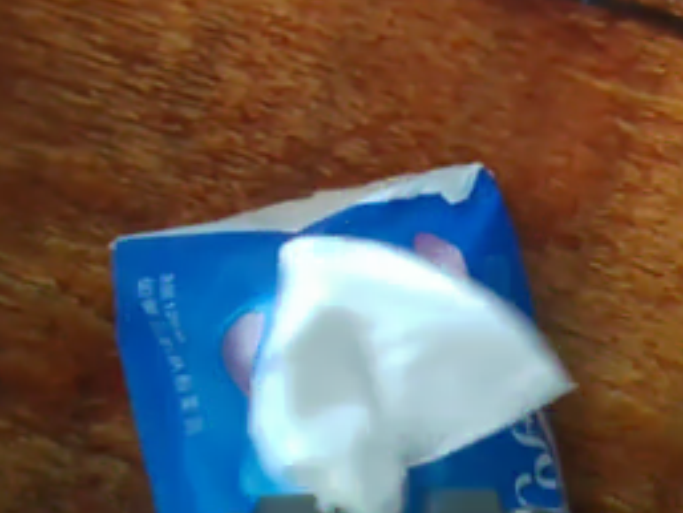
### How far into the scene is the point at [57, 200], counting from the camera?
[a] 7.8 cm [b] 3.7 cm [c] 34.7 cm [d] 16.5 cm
c

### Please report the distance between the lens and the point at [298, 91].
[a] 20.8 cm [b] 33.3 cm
b

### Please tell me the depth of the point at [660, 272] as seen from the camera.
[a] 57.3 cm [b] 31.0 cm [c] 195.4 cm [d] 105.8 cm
b

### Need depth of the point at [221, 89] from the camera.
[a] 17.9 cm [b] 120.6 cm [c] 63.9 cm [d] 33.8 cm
d

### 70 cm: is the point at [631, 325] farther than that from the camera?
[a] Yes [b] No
b

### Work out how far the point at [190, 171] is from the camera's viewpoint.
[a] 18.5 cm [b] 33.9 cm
b

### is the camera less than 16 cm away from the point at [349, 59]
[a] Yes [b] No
b

